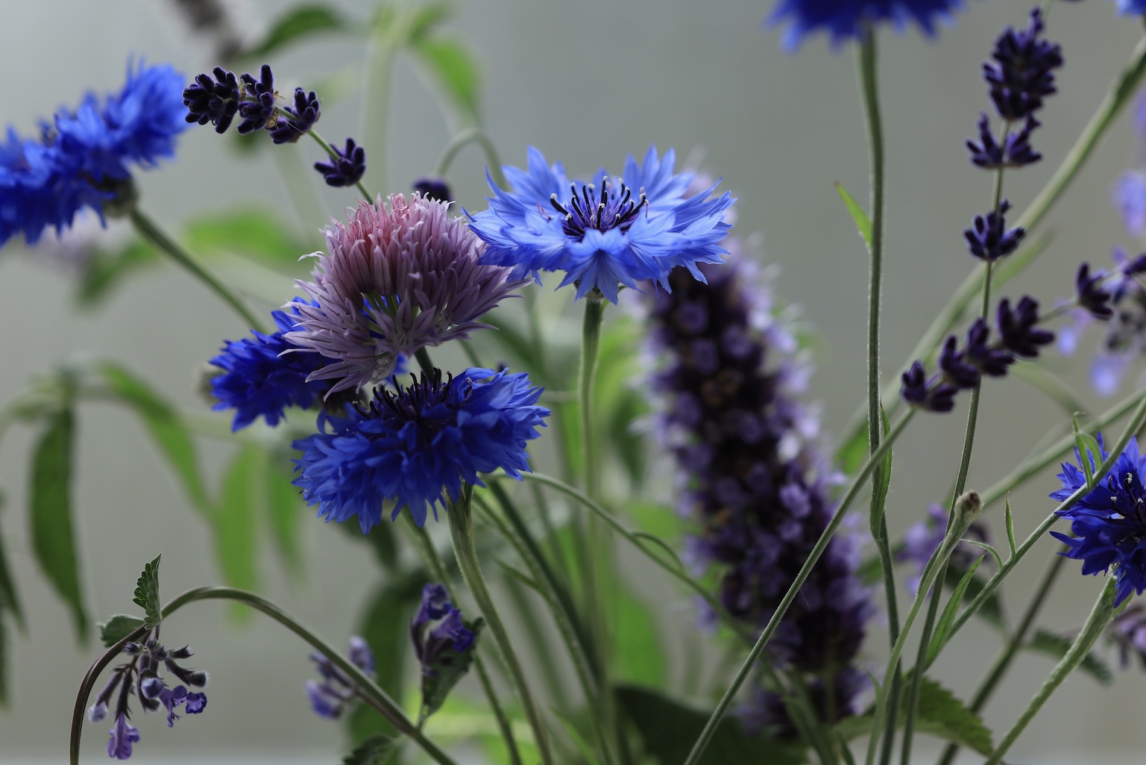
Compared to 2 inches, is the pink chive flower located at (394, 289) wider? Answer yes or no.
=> No.
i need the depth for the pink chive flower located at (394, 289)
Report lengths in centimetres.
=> 21.0 centimetres from the camera.
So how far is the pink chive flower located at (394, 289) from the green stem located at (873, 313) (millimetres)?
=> About 75 millimetres apart.
